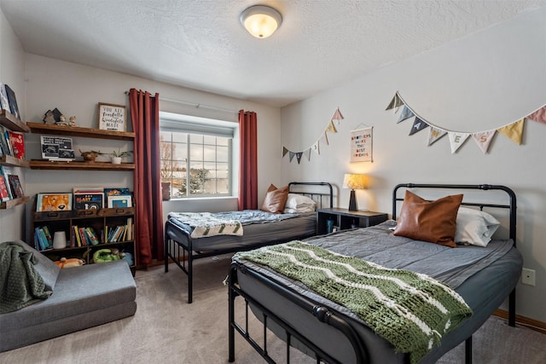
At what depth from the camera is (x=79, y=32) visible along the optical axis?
90.3 inches

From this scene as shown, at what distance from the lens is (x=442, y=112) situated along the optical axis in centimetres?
248

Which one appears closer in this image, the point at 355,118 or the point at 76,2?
the point at 76,2

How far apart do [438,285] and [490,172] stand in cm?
167

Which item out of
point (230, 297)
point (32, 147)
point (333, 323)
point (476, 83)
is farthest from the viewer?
point (32, 147)

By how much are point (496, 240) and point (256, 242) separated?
7.02ft

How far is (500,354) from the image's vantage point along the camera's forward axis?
65.4 inches

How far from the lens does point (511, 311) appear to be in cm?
200

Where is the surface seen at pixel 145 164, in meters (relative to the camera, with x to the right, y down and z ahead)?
(-1.63, -0.22, 3.24)

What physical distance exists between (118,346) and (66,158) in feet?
6.80

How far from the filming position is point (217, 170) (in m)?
4.30

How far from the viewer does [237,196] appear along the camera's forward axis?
13.7 feet

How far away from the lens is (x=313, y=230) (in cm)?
338

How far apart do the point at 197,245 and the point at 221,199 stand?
1.57 meters

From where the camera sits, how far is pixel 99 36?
234 centimetres

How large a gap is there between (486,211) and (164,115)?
387 cm

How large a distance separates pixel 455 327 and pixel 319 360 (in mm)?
563

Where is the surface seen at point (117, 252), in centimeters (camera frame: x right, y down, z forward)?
(-181, 82, 295)

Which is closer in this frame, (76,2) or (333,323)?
(333,323)

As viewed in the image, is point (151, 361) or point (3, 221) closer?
point (151, 361)

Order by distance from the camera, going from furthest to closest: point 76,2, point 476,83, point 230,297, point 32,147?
point 32,147
point 476,83
point 76,2
point 230,297

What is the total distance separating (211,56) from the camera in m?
2.67

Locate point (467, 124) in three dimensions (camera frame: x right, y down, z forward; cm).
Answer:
(179, -53, 232)
